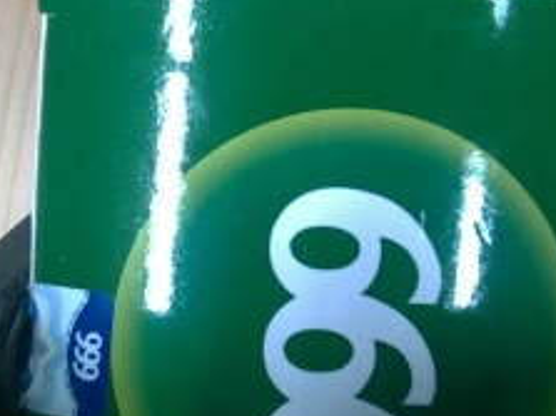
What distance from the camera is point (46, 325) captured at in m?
0.07

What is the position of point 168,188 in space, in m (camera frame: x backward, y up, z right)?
(-0.070, 0.003, -0.014)

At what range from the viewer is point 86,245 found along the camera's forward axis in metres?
0.07

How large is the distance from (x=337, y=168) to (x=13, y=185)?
23.8 centimetres

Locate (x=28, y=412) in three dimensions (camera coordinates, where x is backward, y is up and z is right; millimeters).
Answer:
(-72, -27, -34)

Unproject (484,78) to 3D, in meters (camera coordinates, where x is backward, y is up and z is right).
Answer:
(-0.070, 0.017, 0.026)

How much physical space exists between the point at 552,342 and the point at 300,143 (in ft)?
0.14

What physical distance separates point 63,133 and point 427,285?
5.1 centimetres

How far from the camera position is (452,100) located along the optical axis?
7.0cm

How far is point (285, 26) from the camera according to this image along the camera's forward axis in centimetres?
6.9

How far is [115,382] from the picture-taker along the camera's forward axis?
71 mm

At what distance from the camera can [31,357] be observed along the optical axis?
7.2 cm

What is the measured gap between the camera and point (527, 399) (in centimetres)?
7.2

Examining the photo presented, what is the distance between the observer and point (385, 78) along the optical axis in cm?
6.9

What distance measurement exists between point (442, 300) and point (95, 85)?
53 millimetres

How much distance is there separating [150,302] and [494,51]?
55 mm

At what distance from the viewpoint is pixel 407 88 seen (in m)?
0.07
